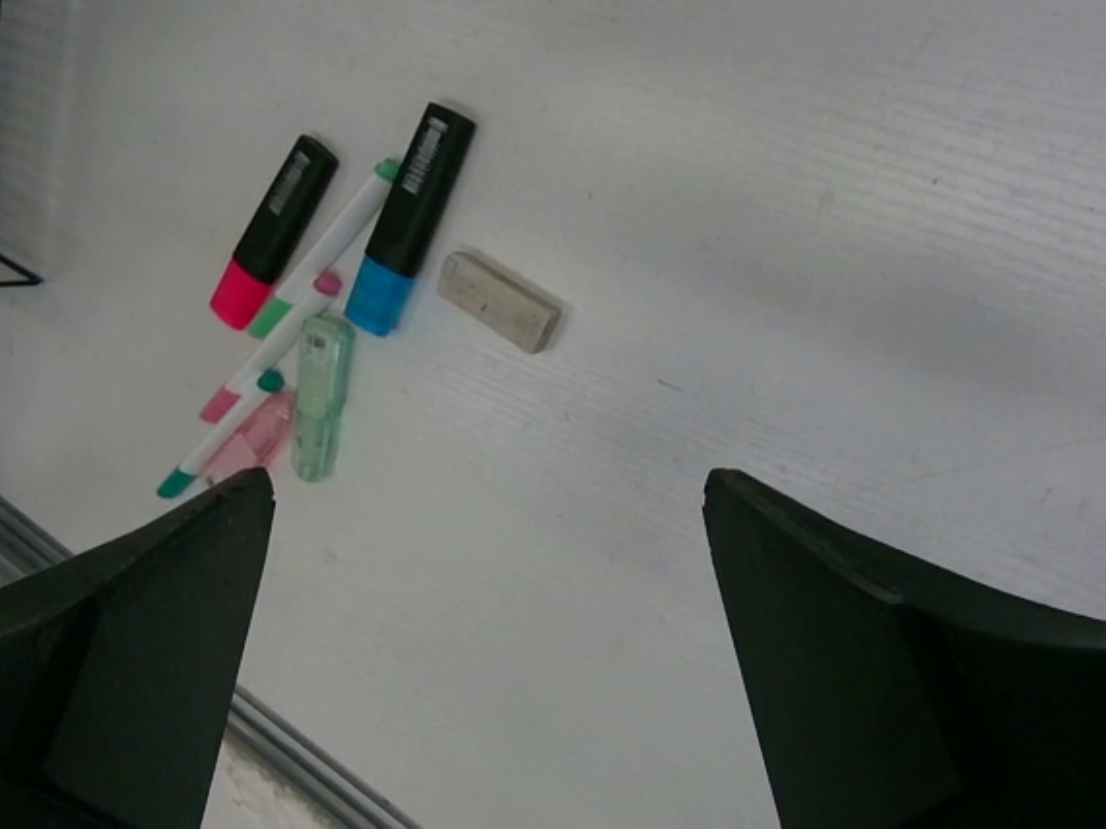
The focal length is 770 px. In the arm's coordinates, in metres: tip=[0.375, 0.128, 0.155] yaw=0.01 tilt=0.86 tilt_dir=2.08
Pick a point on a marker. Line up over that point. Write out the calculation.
Marker: pixel (414, 206)
Going straight down, the gripper lands at: (699, 383)
Error right in the picture ≈ -0.119 m
Error up in the picture ≈ 0.073 m
Picture right, in the arm's axes = (cos(yaw), sin(yaw)) = (cos(0.01), sin(0.01)) = (1.000, 0.010)
Picture up, in the arm's axes = (-sin(yaw), cos(yaw)) = (-0.010, 1.000)
Move = error right × picture right + error up × picture up = -0.119 × (1.000, 0.010) + 0.073 × (-0.010, 1.000) = (-0.120, 0.072) m
Target = tip + move = (0.375, 0.128) + (-0.120, 0.072) = (0.255, 0.200) m
Length of the move = √((-0.120)² + 0.072²) = 0.140 m
Lined up already (within 0.02 m)? 0.140 ≥ 0.02, so no
